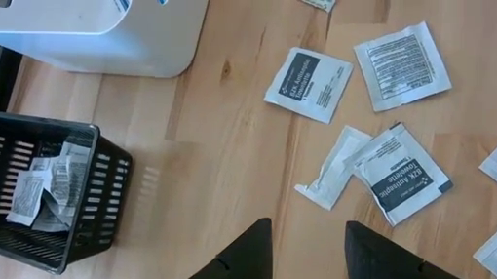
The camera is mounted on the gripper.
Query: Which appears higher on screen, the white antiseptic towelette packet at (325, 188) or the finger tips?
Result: the white antiseptic towelette packet at (325, 188)
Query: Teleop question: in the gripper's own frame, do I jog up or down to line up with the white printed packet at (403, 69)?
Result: up
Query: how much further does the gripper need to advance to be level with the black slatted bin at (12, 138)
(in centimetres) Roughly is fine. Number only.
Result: 20
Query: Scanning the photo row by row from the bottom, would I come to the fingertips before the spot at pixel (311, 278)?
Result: no
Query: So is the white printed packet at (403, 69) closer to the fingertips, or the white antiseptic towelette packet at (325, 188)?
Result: white antiseptic towelette packet
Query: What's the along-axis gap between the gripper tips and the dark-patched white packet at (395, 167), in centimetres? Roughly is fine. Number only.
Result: 11
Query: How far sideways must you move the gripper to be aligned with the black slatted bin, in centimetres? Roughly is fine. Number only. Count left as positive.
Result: 27
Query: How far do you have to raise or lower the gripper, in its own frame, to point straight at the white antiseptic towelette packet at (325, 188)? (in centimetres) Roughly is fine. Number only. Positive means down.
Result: 3
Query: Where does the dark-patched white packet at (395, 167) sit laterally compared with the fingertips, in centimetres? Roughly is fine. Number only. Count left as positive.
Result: -7
